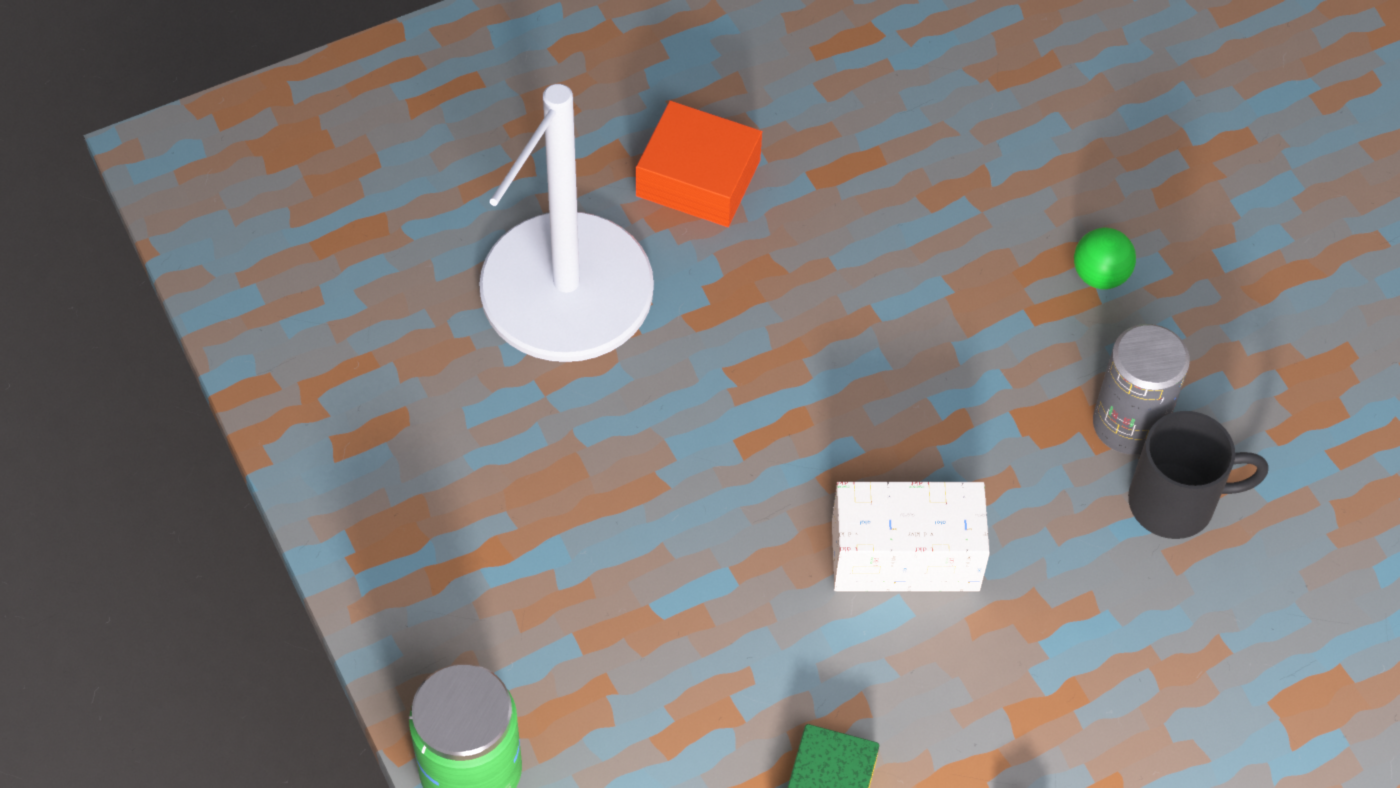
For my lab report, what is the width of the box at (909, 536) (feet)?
I'd estimate 0.4 feet.
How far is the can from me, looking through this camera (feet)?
Roughly 7.2 feet.
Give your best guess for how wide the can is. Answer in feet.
It's about 0.2 feet across.
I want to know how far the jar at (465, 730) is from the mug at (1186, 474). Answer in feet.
About 2.3 feet, straight-line.
